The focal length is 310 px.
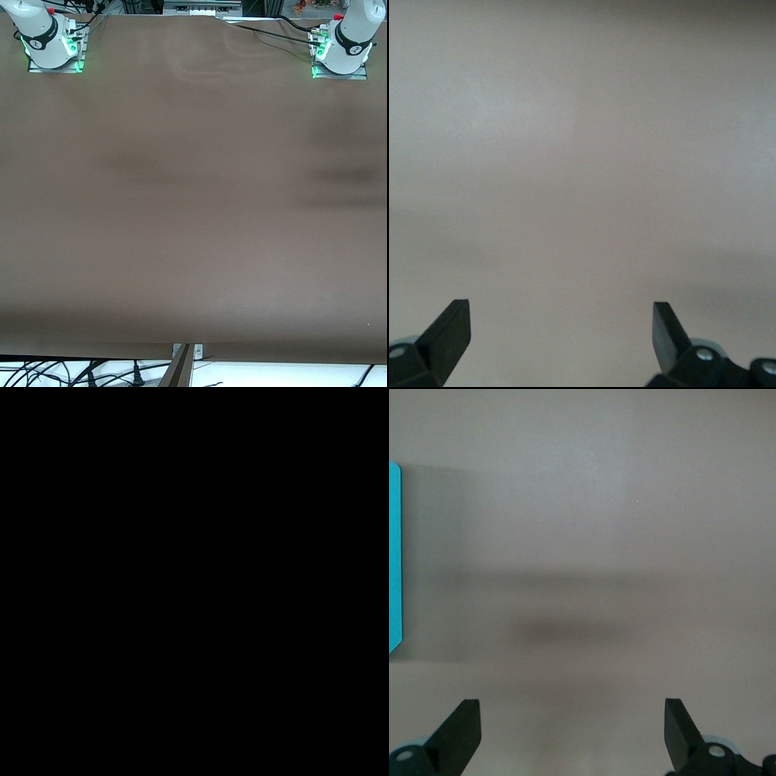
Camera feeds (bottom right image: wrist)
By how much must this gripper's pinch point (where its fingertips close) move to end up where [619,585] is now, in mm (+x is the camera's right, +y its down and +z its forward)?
(70, -59, 387)

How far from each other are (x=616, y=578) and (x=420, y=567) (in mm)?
334

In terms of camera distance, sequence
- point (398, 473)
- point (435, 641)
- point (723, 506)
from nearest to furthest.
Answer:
1. point (398, 473)
2. point (723, 506)
3. point (435, 641)

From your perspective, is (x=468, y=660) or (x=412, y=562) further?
(x=468, y=660)

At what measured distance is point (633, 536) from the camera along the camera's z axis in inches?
20.95

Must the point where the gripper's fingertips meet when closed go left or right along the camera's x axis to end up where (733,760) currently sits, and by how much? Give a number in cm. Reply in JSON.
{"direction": "right", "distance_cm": 5.3}

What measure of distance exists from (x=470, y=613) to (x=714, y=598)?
0.439 meters

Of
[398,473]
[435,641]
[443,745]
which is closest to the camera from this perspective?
[443,745]

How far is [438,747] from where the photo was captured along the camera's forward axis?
0.115 metres

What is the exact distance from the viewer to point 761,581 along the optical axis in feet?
1.830

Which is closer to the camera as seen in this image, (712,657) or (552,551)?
(552,551)

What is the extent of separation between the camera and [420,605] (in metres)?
0.547

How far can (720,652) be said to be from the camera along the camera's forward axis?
58.6 centimetres

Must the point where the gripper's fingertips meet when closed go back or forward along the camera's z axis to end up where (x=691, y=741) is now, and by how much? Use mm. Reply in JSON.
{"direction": "back", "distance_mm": 52}

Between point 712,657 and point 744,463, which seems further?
point 712,657

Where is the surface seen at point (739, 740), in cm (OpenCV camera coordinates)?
(32.8, 32.9, 63.3)

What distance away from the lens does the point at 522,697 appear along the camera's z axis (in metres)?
0.593

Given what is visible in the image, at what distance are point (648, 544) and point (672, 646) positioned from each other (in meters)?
0.200

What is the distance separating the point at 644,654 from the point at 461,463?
0.455 metres

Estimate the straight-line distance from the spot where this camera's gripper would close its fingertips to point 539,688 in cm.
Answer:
45.4

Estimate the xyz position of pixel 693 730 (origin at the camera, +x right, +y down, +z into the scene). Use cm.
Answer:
(4.2, 5.6, 11.6)

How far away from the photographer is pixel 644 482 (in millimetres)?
513

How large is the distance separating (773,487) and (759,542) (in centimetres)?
9.4

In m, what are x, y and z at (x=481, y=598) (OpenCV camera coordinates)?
(-0.175, 0.029, 0.548)

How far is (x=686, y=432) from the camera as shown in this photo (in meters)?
0.498

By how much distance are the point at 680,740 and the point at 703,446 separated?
0.504 metres

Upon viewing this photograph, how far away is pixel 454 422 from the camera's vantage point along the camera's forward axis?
1.589ft
